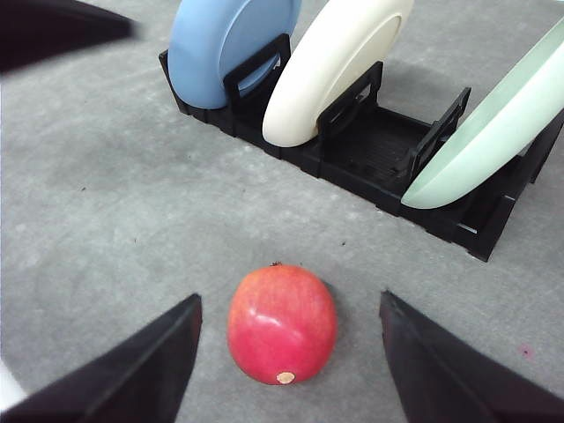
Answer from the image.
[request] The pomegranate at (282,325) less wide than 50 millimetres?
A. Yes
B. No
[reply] B
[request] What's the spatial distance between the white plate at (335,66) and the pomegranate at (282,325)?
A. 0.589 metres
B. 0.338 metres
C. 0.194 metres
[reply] C
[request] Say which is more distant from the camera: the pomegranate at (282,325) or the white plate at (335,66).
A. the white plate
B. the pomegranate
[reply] A
